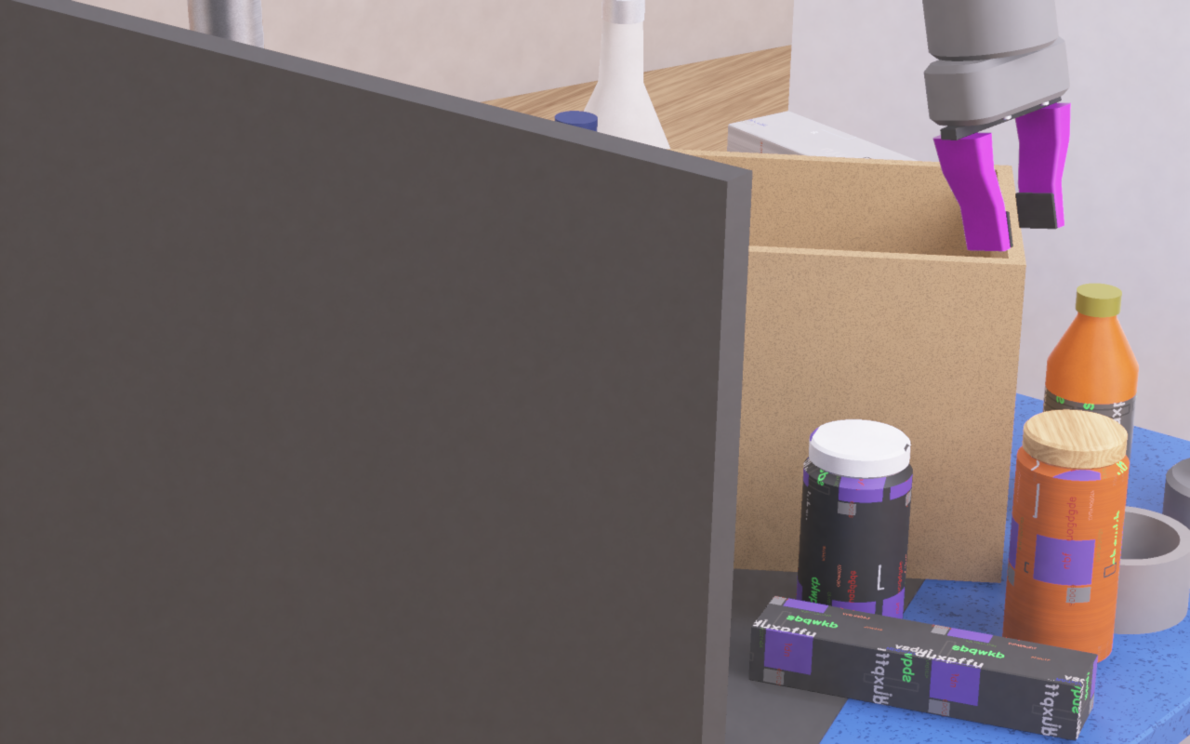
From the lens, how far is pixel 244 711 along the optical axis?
182.3 centimetres

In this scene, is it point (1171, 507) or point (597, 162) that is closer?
point (597, 162)

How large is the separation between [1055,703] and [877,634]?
0.387ft

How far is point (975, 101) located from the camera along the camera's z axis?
176.2 cm

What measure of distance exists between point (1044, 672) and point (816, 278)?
301 mm

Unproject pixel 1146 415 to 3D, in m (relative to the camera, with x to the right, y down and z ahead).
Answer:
(0.419, 0.033, 2.676)

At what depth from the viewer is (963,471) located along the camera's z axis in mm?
2264

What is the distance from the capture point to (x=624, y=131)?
2480 millimetres

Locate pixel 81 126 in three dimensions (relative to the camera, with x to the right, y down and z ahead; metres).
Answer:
(-0.258, -0.124, 1.771)

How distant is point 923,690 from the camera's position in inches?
83.07

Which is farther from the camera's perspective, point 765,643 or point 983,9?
point 765,643

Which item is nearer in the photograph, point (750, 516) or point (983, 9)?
point (983, 9)

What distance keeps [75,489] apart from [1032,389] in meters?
1.072

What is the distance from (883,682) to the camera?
2.117 meters

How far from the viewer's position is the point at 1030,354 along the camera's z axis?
2722 millimetres

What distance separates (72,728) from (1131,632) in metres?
0.701

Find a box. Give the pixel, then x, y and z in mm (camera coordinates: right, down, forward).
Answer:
[923,668], at (196, 177, 2105)

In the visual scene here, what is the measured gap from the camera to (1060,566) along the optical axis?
214.5 centimetres
